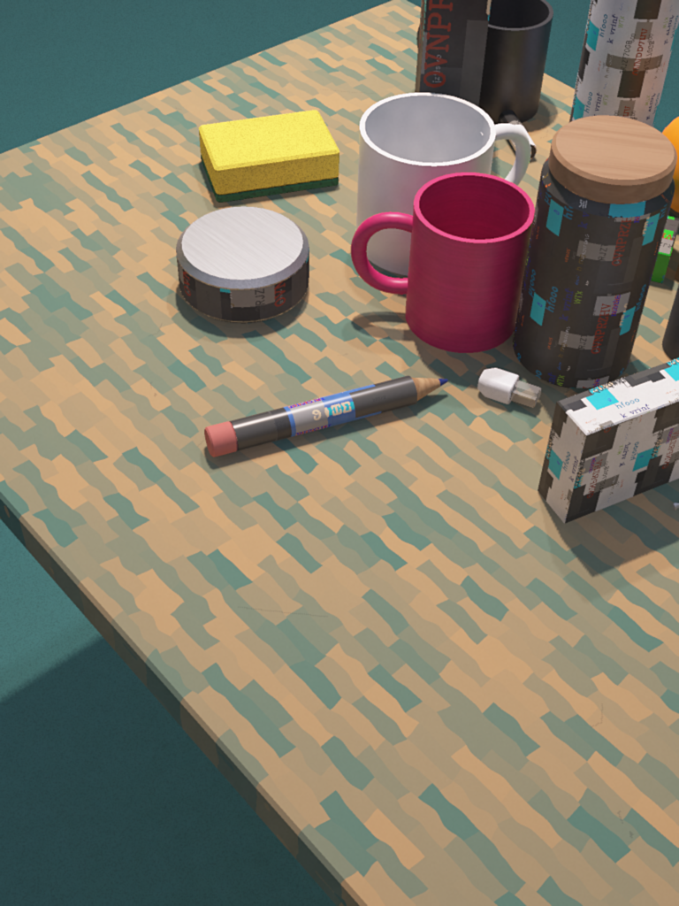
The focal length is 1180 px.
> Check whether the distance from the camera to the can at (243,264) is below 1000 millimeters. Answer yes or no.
yes
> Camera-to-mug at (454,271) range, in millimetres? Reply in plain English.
Around 693 millimeters.
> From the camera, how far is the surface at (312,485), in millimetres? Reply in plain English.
658 millimeters, roughly.
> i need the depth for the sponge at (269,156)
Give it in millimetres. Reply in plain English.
Looks like 832 millimeters.
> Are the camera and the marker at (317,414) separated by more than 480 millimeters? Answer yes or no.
yes
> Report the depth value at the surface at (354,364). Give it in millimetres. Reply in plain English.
About 727 millimeters.
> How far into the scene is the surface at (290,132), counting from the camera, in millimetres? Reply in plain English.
About 854 millimeters from the camera.
